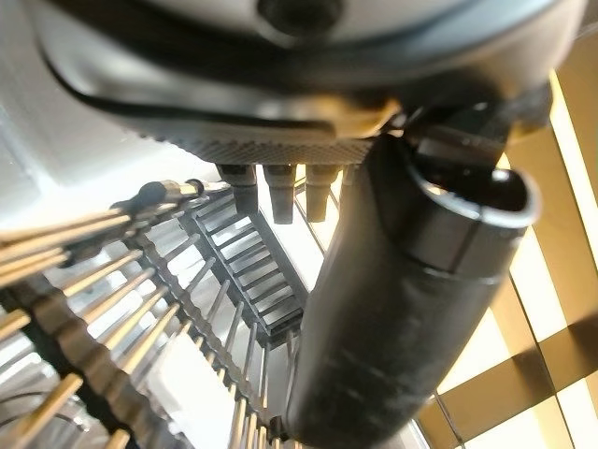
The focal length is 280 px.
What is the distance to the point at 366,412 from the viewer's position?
7.0 cm

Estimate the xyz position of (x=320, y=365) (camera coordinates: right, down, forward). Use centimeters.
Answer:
(0.2, 3.3, 7.2)

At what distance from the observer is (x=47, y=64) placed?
0.053 meters

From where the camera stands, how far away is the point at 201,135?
0.212 feet

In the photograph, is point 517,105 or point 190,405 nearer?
point 517,105

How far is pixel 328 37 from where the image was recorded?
43 mm

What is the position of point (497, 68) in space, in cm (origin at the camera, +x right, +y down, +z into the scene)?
(3.0, -2.7, 4.5)

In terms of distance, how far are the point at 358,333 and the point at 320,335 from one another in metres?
0.011

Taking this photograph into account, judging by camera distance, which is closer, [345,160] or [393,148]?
[393,148]

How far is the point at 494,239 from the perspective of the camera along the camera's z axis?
0.154ft

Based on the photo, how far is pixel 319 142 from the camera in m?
0.070

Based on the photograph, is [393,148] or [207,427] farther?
[207,427]

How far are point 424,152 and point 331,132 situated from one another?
2.0 cm

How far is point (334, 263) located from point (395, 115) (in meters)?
0.033

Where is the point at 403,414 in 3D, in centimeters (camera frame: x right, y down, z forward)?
(2.2, 4.2, 6.8)

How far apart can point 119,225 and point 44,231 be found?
22 millimetres

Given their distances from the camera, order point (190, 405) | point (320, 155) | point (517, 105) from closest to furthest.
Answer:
point (517, 105)
point (320, 155)
point (190, 405)

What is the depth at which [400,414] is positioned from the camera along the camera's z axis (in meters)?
0.068

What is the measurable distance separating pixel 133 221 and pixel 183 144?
5.8 cm

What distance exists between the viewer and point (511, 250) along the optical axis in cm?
4.8

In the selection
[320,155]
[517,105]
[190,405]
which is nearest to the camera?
[517,105]

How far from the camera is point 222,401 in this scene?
0.195 meters

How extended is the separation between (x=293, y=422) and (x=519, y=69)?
0.100 meters
